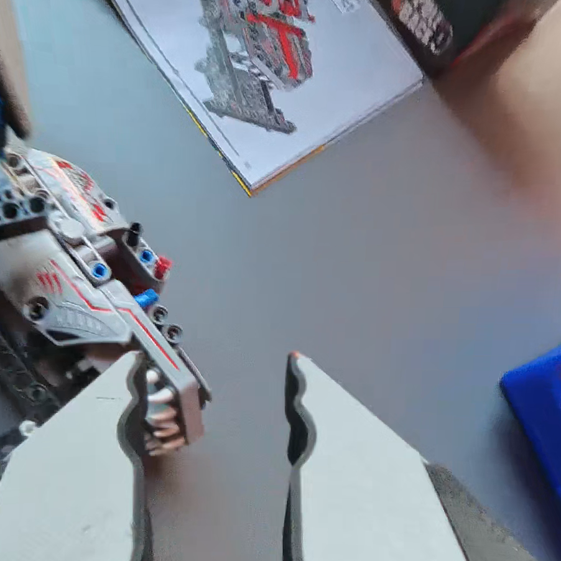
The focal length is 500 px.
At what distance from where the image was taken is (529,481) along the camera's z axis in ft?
0.870

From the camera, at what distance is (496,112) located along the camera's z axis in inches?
13.30

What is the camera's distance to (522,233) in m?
0.316

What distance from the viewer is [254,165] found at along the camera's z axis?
277mm

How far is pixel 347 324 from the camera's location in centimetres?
26.4

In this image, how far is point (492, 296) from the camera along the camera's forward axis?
0.296m

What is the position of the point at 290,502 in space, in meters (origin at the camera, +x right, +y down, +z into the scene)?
(0.002, 0.038, 0.081)

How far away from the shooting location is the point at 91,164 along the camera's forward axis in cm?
25.0

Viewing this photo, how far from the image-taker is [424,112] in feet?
1.056

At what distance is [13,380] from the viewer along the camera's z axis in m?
0.167
